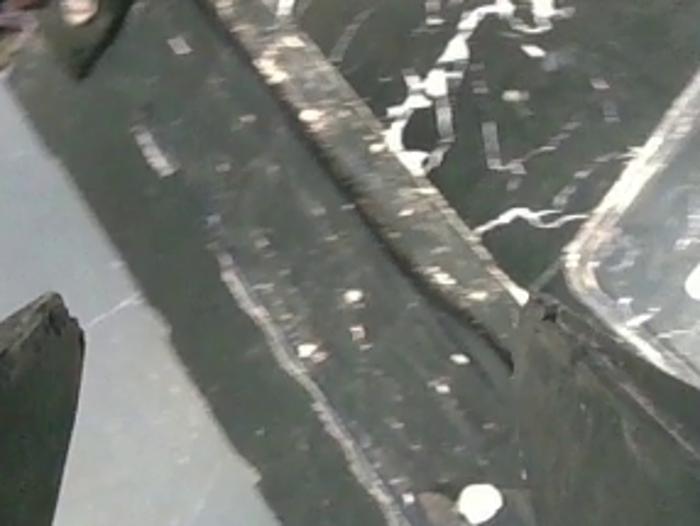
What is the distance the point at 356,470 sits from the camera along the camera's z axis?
38.5 cm

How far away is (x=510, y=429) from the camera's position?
34.7 cm

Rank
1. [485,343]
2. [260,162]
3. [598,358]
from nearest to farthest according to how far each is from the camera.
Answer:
[598,358] → [485,343] → [260,162]

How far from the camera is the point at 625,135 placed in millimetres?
311

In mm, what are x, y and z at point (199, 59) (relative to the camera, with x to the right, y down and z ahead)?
(-69, -93, 432)

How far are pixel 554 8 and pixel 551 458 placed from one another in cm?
23.0

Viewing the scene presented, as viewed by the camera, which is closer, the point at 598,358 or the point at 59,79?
the point at 598,358

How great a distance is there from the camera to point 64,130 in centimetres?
49.1

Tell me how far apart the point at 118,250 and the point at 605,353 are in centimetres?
38.1

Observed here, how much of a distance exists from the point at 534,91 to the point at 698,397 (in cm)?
23.9

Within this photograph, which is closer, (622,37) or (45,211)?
(622,37)

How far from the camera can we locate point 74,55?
18.85 inches

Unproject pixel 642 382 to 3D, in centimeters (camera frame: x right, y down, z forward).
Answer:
(3.2, 1.3, 10.8)

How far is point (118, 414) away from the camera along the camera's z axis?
474mm

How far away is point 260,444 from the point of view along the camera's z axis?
0.416 meters

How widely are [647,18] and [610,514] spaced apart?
0.236m

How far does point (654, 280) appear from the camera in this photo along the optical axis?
1.011 ft

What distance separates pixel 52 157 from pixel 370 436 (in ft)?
0.773

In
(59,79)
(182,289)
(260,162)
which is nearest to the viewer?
(260,162)

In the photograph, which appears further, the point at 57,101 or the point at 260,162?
the point at 57,101

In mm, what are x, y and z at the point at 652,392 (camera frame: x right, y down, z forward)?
(32, 14, 104)

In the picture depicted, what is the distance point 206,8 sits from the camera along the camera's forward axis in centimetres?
42.7

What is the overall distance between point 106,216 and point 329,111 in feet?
0.481
